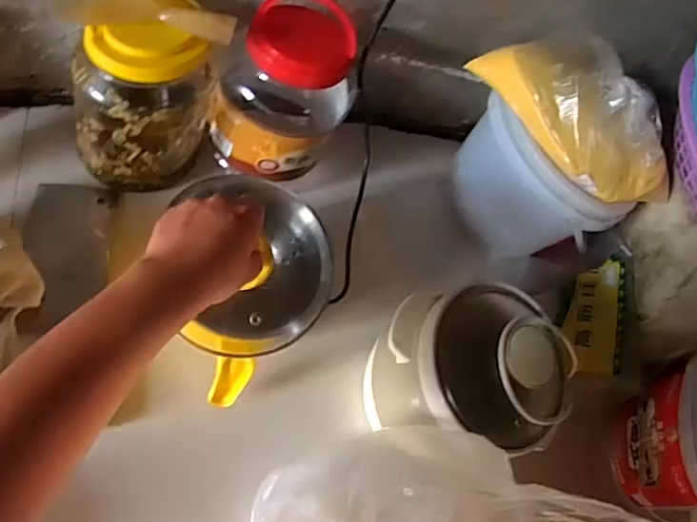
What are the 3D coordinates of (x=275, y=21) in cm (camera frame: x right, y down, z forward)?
(-6.1, -24.5, 56.0)

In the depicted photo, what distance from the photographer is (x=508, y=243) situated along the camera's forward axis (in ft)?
2.549

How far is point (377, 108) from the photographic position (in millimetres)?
779

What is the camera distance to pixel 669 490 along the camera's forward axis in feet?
2.174

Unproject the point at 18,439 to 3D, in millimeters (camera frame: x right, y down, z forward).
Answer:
(-169, 91, 257)

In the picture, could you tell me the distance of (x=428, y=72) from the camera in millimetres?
784

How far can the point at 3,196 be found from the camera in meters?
0.609

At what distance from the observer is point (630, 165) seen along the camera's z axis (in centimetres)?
65.2

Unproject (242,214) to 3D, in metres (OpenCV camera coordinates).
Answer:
(-0.073, -0.033, 0.404)

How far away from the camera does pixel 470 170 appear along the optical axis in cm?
77.7

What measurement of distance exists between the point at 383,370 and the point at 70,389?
1.213ft

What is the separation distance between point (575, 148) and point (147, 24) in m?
0.462

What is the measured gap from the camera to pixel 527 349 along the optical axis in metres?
0.557

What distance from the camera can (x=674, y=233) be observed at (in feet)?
2.361
